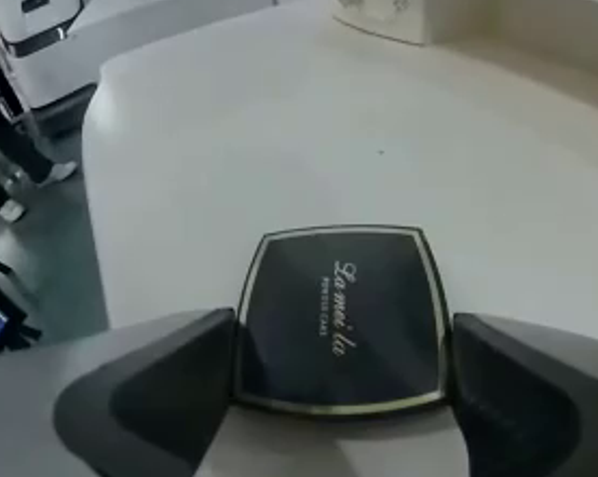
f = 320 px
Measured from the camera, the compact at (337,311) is 5 in away.
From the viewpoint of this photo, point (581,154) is 6 in away.
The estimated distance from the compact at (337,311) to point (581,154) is 7 in.
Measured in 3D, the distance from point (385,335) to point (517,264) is 3 in.
